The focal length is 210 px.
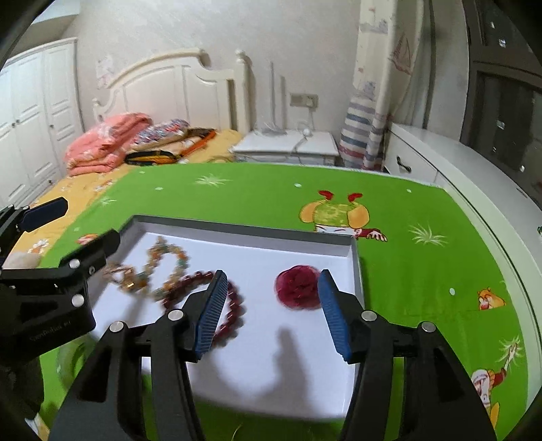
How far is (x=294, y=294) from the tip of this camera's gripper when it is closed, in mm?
54

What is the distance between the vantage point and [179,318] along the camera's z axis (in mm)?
72

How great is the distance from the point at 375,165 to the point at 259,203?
709mm

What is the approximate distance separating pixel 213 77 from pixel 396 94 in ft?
3.54

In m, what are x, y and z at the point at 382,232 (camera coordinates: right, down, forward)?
(0.149, 0.011, 0.255)

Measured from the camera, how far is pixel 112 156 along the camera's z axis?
0.99 metres

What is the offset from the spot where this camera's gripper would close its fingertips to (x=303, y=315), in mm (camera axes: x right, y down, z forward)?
(26, 45, 43)

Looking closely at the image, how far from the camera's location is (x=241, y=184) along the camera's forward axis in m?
0.36

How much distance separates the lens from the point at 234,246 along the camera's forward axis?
241 millimetres

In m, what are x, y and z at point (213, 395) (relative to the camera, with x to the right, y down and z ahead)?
(-0.046, 0.132, 0.117)

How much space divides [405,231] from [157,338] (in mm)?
305

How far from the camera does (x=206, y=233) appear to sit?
0.24 metres

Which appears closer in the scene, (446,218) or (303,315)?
(303,315)

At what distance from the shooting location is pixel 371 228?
0.26 m

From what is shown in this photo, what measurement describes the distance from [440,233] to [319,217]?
20.0 cm

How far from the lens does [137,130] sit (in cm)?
115.9

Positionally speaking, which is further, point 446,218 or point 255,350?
point 446,218

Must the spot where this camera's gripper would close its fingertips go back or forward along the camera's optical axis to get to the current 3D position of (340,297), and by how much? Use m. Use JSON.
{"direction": "back", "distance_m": 0.039}

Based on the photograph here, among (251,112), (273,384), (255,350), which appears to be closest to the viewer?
(273,384)

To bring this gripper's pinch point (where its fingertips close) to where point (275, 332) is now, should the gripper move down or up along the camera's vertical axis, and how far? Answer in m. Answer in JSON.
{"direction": "down", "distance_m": 0.056}

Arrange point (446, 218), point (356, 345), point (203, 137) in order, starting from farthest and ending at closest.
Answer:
point (203, 137), point (446, 218), point (356, 345)

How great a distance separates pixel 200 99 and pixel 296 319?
4.786ft

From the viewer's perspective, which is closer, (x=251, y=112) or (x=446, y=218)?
(x=446, y=218)

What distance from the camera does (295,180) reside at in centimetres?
37.0

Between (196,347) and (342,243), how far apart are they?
0.18 m

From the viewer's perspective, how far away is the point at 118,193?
0.38 metres

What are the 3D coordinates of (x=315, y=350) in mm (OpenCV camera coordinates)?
(35, 104, 146)
